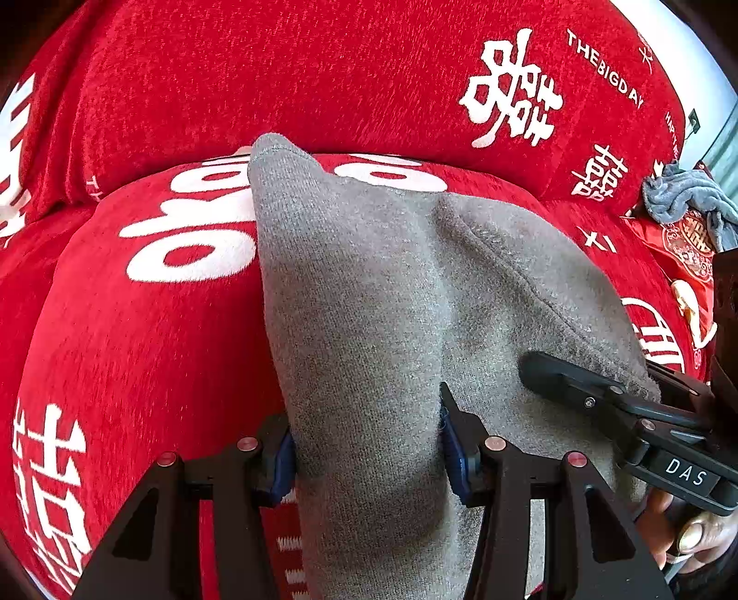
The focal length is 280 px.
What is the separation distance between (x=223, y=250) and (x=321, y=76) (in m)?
0.20

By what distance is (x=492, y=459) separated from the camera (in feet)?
0.22

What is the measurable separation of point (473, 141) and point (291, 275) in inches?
13.71

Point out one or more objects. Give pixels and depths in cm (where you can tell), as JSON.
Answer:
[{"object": "blue-grey cloth", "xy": [683, 202]}, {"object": "grey knit garment", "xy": [369, 286], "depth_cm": 10.3}, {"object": "red patterned bag", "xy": [687, 249]}, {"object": "red sofa seat", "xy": [138, 345], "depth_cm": 14.0}]

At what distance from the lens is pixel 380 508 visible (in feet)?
0.23

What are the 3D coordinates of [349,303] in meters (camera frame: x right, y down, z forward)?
(-0.008, -0.004, 0.098)

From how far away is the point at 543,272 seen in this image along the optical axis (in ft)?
0.47

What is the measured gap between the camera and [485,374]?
123 millimetres

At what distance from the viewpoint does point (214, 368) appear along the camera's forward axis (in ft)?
0.48

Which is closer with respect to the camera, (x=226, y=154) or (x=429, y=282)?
(x=429, y=282)

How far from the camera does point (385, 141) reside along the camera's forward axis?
12.13 inches

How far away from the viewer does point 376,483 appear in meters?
0.07

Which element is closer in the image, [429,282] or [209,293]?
[429,282]

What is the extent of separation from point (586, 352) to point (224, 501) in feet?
0.56

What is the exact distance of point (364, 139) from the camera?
0.30 metres

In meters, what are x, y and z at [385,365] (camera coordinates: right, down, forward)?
(0.005, 0.016, 0.092)

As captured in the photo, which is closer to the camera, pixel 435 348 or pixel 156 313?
pixel 435 348

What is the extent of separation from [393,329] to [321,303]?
27 millimetres
